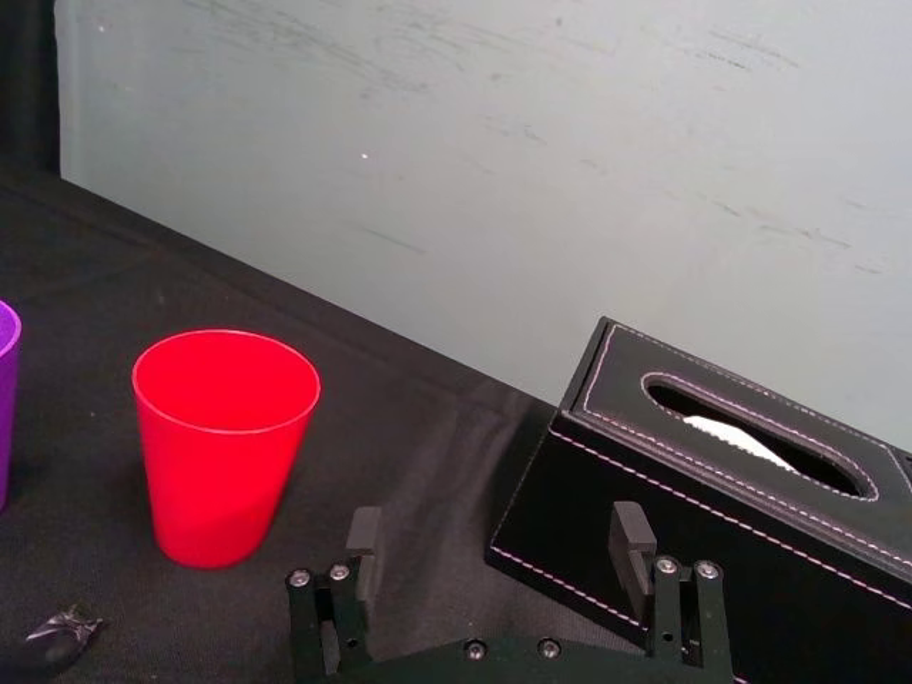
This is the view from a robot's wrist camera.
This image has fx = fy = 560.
**how big is the red cup lengthwise
In millimeters, please. Number only.**
92

**Determine the physical width of the red cup. In millimeters, please. Number only.**
56

